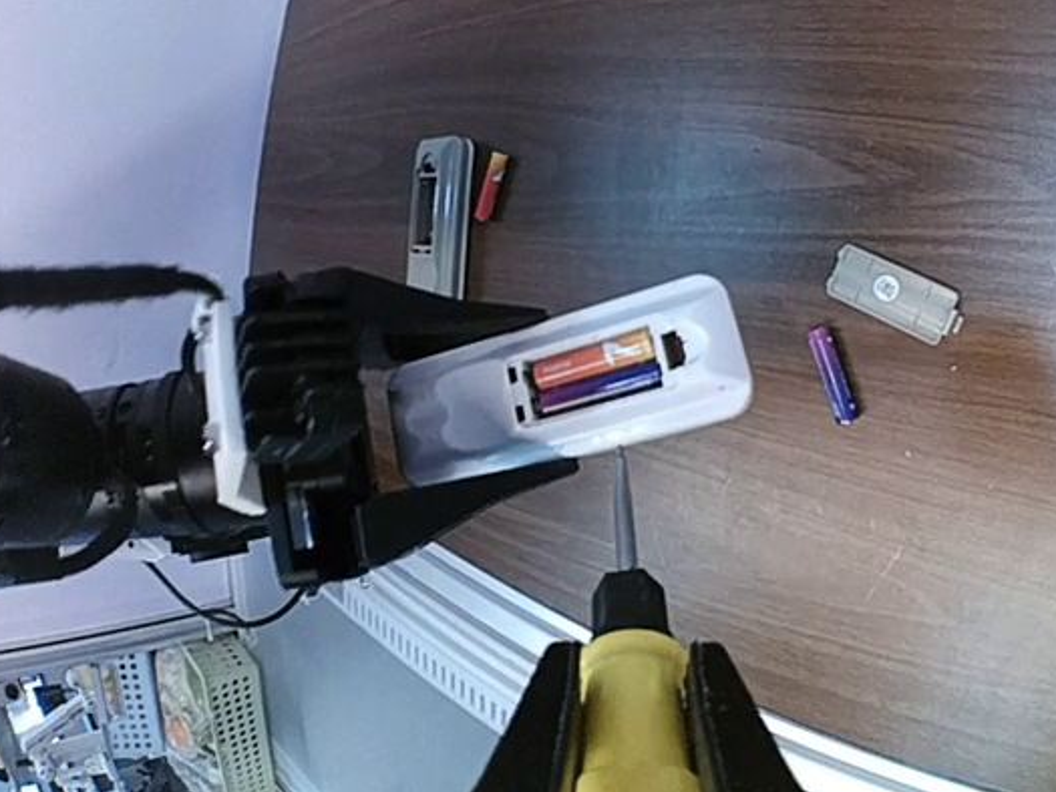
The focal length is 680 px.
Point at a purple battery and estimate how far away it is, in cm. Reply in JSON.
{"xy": [823, 344], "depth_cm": 29.0}
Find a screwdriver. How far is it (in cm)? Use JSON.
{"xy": [630, 666], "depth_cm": 8.2}
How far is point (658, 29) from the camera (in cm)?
34.9
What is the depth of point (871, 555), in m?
0.28
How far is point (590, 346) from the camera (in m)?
0.23
